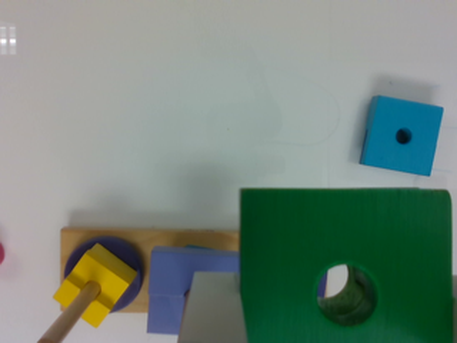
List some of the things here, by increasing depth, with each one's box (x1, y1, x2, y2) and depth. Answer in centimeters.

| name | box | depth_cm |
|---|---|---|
| purple block | [147, 247, 240, 334] | 38.1 |
| blue cube block | [147, 294, 186, 334] | 39.4 |
| yellow block | [54, 244, 137, 327] | 40.6 |
| purple disc | [64, 236, 144, 312] | 43.3 |
| wooden stacking toy base | [60, 227, 238, 313] | 45.0 |
| blue cube block | [360, 96, 443, 176] | 45.4 |

